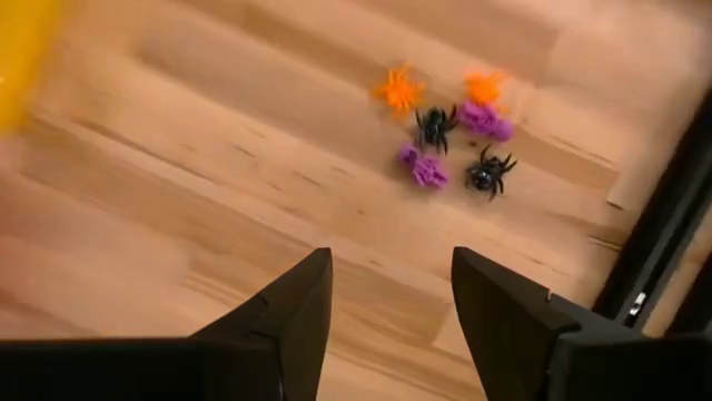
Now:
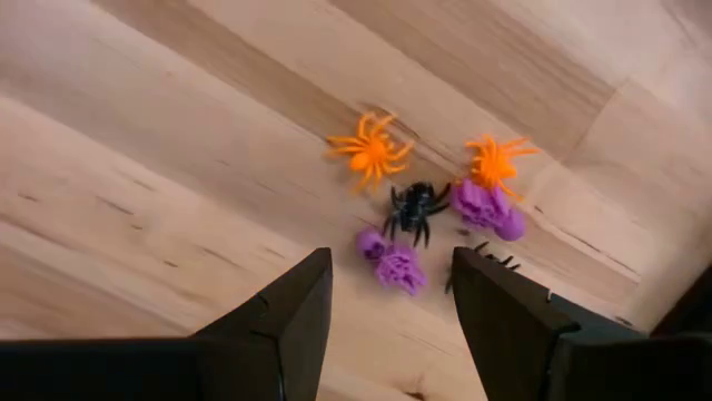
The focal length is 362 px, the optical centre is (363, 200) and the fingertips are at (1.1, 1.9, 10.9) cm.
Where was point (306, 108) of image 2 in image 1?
[354, 69]
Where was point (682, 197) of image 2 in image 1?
[634, 101]
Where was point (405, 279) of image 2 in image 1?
[435, 176]
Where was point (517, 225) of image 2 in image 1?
[507, 128]
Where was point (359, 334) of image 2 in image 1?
[407, 229]
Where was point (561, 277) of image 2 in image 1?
[552, 171]
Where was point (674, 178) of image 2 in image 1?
[623, 87]
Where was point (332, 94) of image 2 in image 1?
[368, 58]
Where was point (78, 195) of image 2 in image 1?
[220, 145]
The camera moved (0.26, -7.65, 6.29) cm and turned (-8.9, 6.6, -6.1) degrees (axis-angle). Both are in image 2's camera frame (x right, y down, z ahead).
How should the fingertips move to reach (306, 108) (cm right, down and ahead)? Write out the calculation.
In image 1: (354, 69)
Lens distortion: small
Without the rotation = (354, 69) rotated by (8.9, -6.6, 6.1) degrees = (328, -3)
Parallax in y = -3 - 108 = -111 px
Pixels from centre = -3 - 200 = -203 px
Depth = (focal length · move down - pixels from centre · move ahead) / parallax = (362 · (-7.65) - (-203) · 6.29) / (-111) = (-2769.3 - (-1276.87)) / (-111) = -1492.43 / (-111) = 13.4 cm
Right of the camera = (x - centre x) · depth / focal length = (306 - 363) · 13.4 / 362 = -2.1 cm
Down from the camera = (y - centre y) · depth / focal length = (108 - 200) · 13.4 / 362 = -3.4 cm
Offset = (right, down, depth) - fingertips = (-2.1, -3.4, 13.4) - (1.1, 1.9, 10.9) = (-3.2, -5.3, 2.5) cm
Between the fingers? no
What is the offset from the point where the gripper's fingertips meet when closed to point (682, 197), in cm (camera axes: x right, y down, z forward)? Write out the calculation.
In image 1: (634, 101)
Lens distortion: small
Without the rotation = (634, 101) rotated by (8.9, -6.6, 6.1) degrees = (596, 75)
Parallax in y = 75 - 197 = -122 px
Pixels from centre = 75 - 200 = -125 px
Depth = (focal length · move down - pixels from centre · move ahead) / parallax = (362 · (-7.65) - (-125) · 6.29) / (-122) = (-2769.3 - (-786.25)) / (-122) = -1983.05 / (-122) = 16.3 cm
Right of the camera ≈ 14.6 cm
Down from the camera ≈ -0.1 cm
Offset = (right, down, depth) - fingertips = (14.6, -0.1, 16.3) - (1.1, 1.9, 10.9) = (13.5, -2.0, 5.4) cm
Between the fingers? no
